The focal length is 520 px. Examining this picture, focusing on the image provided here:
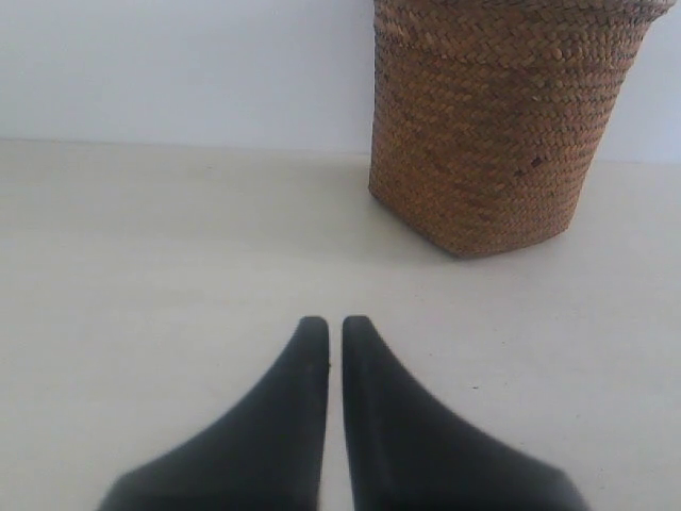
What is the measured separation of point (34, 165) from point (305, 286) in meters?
0.366

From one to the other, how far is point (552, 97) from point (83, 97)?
516 millimetres

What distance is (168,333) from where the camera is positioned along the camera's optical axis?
38.3 cm

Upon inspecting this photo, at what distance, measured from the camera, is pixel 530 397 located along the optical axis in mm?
357

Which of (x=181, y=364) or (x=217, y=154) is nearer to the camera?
(x=181, y=364)

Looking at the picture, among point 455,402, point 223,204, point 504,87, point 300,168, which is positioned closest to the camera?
point 455,402

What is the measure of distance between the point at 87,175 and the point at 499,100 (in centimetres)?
43.7

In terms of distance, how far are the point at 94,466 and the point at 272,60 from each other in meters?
0.468

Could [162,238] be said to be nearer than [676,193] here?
Yes

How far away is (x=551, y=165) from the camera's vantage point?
448 millimetres

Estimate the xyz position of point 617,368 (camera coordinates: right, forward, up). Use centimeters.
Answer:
(20.4, 38.6, -10.0)

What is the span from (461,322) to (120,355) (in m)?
0.253

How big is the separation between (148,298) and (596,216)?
1.549ft

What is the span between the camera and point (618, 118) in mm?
689

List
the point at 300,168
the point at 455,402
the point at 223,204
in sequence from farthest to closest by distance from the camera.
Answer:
the point at 300,168 → the point at 223,204 → the point at 455,402

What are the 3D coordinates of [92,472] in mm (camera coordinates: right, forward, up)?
(-135, 290, -132)

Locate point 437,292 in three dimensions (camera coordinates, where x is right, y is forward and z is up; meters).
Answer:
(0.085, 0.447, -0.052)

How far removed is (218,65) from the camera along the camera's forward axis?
617mm

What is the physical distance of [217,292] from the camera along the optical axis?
0.426 m

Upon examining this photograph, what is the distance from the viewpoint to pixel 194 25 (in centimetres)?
59.1

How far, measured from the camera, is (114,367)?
0.353m

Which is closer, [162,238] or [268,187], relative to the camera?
[162,238]

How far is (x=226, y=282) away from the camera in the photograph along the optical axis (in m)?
0.438
